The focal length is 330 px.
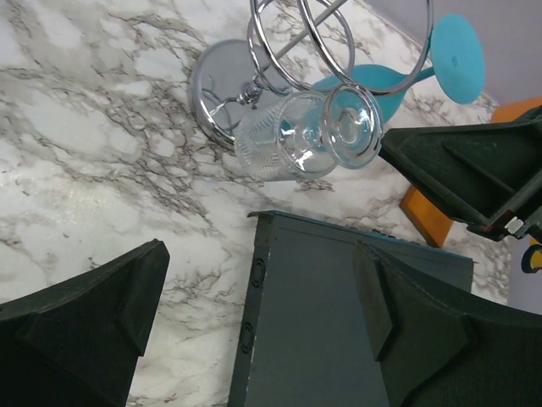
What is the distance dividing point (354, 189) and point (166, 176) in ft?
0.97

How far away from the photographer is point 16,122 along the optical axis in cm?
32.0

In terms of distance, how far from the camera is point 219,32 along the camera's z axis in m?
0.43

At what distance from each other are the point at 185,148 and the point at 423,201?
42.7cm

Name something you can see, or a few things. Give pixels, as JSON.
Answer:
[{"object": "wine glass rack", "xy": [212, 88]}]

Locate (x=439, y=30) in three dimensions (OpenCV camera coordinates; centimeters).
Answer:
(13.4, -14.3, 26.5)

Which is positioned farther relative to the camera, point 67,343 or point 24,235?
point 24,235

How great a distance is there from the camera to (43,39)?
33.3cm

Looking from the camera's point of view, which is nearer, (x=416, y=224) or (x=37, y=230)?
(x=37, y=230)

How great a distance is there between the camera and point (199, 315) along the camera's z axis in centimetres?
40.2

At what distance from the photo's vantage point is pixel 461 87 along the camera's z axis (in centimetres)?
28.0

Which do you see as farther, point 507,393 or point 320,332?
point 320,332

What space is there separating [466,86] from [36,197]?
41.4cm

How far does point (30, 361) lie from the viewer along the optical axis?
0.225ft

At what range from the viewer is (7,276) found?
1.023ft

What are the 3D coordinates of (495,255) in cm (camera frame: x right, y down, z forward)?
(50.3, 10.9, 74.4)

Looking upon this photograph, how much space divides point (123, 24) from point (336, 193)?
0.36 metres

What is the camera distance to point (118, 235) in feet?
1.18
